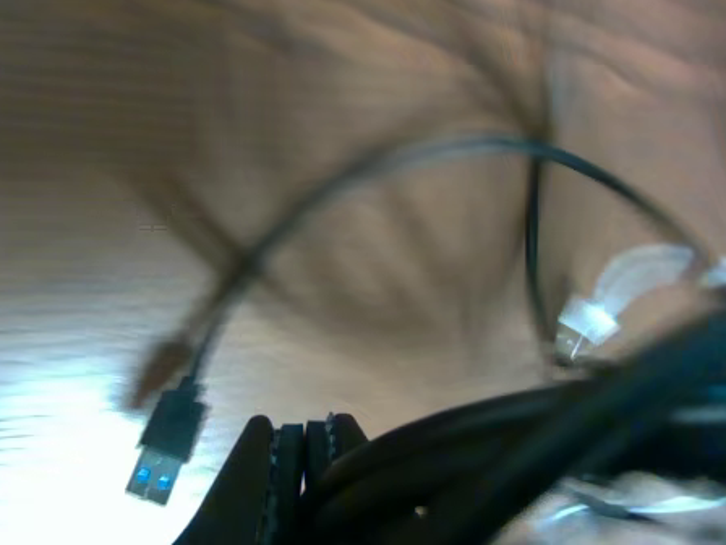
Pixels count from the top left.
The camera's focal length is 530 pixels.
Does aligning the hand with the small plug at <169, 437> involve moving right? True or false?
false
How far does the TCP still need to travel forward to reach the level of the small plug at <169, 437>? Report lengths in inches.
2.1 inches
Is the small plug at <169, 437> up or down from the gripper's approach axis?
down
